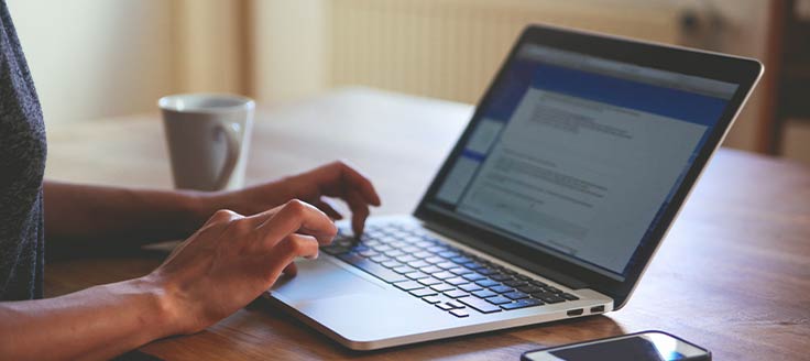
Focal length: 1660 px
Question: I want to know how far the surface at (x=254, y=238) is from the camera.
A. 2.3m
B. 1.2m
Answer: B

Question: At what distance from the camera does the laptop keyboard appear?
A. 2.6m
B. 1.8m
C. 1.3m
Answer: C

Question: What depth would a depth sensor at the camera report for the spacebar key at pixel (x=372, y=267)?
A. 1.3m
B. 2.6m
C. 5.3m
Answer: A

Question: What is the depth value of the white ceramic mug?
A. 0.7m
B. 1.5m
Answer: B

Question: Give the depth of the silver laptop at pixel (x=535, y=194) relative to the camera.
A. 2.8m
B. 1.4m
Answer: B

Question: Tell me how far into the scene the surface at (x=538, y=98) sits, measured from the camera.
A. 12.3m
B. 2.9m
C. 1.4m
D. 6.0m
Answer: C

